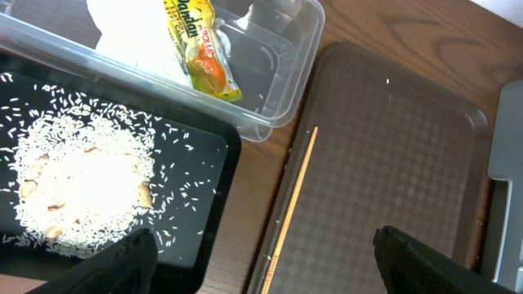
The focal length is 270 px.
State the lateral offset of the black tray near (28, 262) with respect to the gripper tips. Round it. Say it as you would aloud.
left by twenty-three centimetres
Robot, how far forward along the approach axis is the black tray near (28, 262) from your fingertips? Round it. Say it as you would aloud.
eleven centimetres
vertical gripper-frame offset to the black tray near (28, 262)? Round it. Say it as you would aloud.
down by fifteen centimetres
